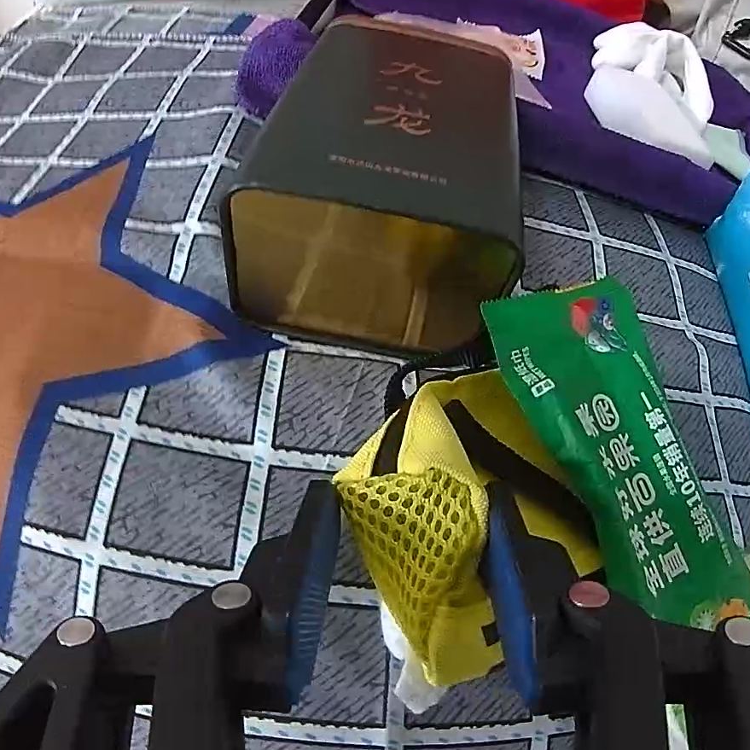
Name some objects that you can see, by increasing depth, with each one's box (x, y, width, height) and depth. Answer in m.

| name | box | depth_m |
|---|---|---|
| white cloth | [380, 602, 68, 112] | 0.106 |
| dark green tin box | [220, 16, 303, 336] | 0.122 |
| white cloth | [584, 22, 130, 147] | 0.269 |

